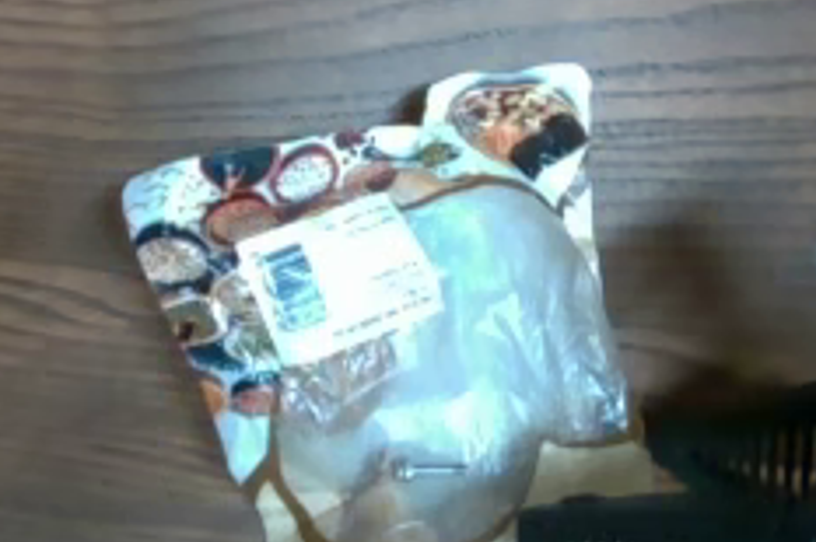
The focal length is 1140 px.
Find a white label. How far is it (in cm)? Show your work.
Location: (334, 277)
Opposite edges: (258, 310), (422, 247)
Size in pixels = sqrt((422 - 258)**2 + (310 - 247)**2) = 176 px
Real size ~ 4.9 cm
Distance = focal length * real size / size in pixels = 1140 * 4.9 / 176 = 31.7 cm
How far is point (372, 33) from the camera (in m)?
0.36
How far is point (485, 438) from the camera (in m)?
0.35
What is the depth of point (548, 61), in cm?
36.6
